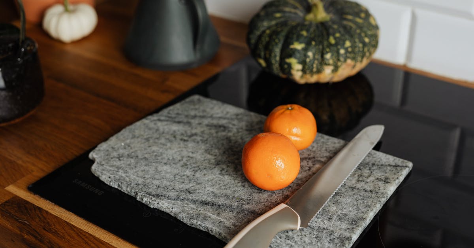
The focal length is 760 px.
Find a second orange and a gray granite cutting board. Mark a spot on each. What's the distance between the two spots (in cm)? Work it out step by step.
Second orange: pixel (293, 124), depth ~ 90.9 cm
Gray granite cutting board: pixel (217, 181), depth ~ 89.6 cm
Offset across the image ~ 11.2 cm
Depth offset = 90.9 - 89.6 = 1.3 cm
Total distance = sqrt(offset across the image**2 + depth offset**2) = sqrt(11.2**2 + 1.3**2) = 11.3 cm
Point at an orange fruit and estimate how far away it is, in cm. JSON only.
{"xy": [270, 161], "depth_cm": 84.4}
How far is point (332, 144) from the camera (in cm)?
95.8
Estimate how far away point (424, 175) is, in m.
0.922
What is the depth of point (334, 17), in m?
1.110
